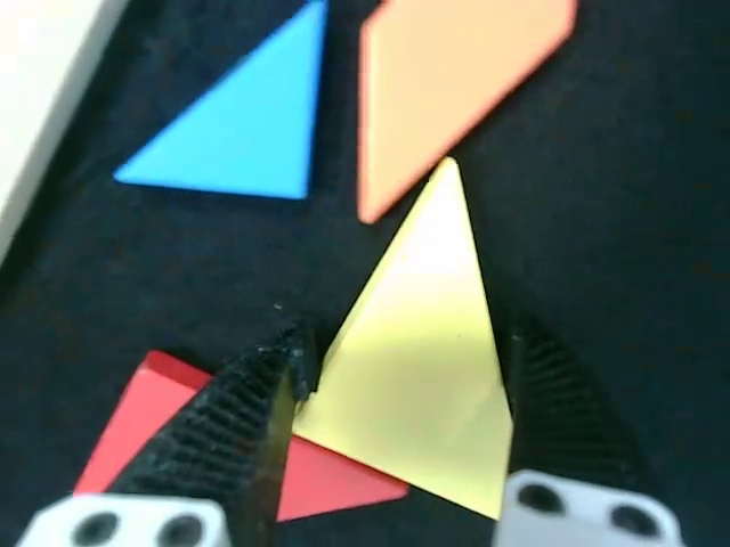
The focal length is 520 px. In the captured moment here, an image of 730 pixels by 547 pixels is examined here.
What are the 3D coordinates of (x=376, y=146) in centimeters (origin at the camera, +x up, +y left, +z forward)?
(2.1, -0.3, 9.3)

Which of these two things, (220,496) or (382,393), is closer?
(220,496)

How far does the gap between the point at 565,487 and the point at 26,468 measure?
0.403ft

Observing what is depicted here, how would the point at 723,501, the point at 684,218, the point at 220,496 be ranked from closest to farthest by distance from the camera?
the point at 220,496 → the point at 684,218 → the point at 723,501

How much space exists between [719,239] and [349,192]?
0.257 feet

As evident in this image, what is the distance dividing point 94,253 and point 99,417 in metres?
0.04

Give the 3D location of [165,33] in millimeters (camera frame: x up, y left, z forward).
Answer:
(41, 34, 91)

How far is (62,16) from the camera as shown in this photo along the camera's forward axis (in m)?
0.09

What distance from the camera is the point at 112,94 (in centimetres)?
9.5

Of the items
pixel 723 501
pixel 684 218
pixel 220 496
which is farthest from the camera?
pixel 723 501

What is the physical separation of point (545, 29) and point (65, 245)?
0.324 ft

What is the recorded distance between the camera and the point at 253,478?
84 millimetres

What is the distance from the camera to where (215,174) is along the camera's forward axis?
3.68 inches

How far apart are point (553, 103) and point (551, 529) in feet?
0.24

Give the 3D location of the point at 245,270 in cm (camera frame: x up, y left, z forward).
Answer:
(-0.1, 2.4, 10.8)

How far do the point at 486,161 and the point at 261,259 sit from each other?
4.9 centimetres

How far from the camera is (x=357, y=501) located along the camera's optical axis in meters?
0.12

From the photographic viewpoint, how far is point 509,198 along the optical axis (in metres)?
0.10

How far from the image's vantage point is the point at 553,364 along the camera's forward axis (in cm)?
10.3

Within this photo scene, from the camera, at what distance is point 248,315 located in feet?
0.37

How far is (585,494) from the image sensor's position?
7.5 centimetres

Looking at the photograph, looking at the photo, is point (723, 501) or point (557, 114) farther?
point (723, 501)

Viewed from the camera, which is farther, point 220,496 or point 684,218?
point 684,218
